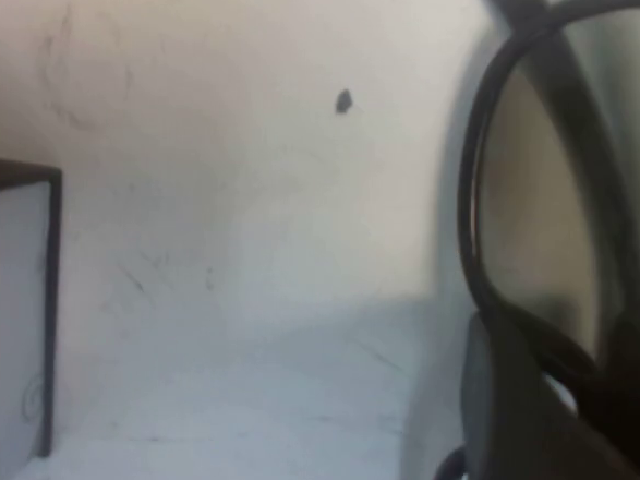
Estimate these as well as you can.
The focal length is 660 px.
Operator: What's the depth to the case seen at (11,297)?
Options: 2.7 inches | 5.3 inches
Robot: 5.3 inches
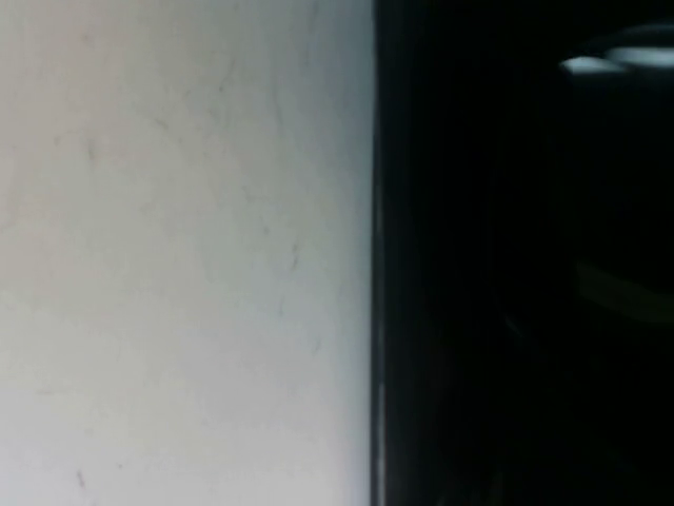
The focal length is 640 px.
Operator: What's the depth to the white table seen at (179,253)?
Options: 9.6 inches | 5.7 inches
Robot: 5.7 inches
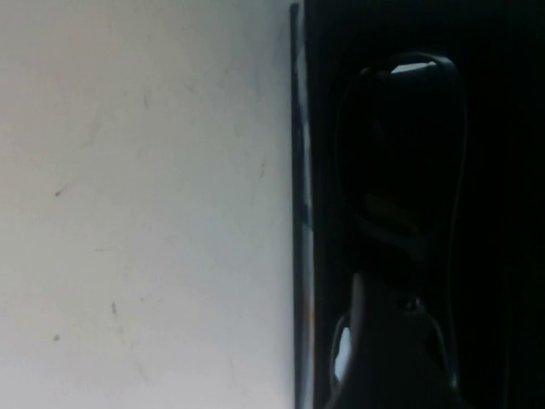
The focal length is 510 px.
Operator: What's the depth to the surface at (72,338)?
Options: 8.1 inches | 34.8 inches | 16.7 inches
Robot: 8.1 inches
